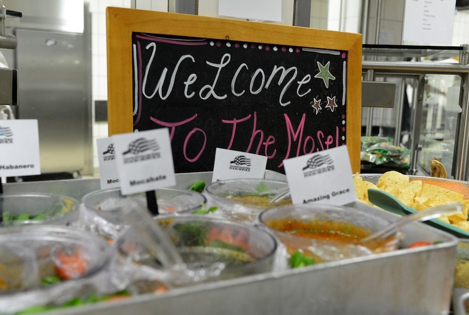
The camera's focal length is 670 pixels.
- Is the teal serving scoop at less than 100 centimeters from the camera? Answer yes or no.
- Yes.
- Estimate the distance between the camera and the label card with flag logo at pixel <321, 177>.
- 79.4 centimeters.
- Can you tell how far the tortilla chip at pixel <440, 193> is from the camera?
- 95.8 centimeters.
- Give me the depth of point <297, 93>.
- 114.8 centimeters.
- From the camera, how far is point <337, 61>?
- 117.9 centimeters.
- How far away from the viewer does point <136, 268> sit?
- 59.3 centimeters.
